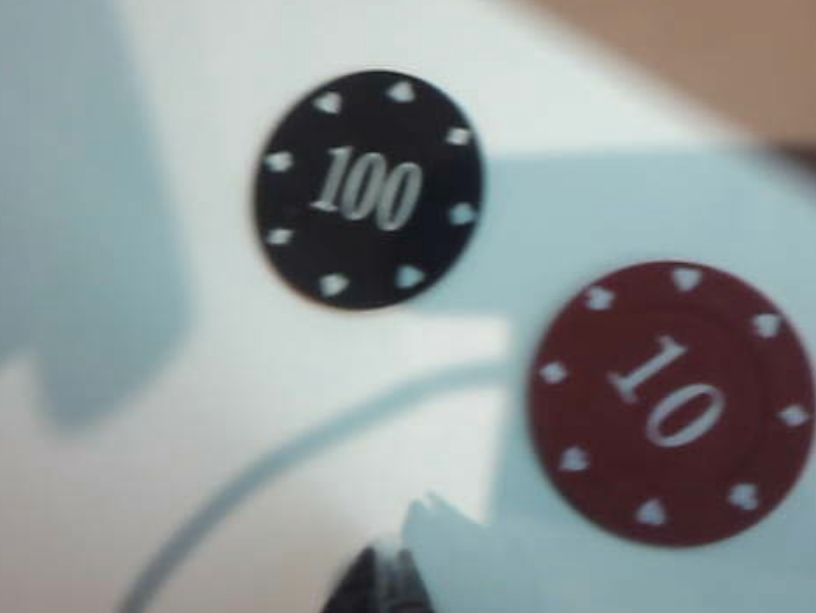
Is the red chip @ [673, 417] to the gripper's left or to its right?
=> right
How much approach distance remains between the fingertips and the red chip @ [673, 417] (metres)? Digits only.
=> 0.020
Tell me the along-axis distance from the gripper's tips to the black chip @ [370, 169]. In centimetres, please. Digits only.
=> 5.1
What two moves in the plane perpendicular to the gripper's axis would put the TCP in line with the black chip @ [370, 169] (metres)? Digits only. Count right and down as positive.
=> (-0.006, -0.025)
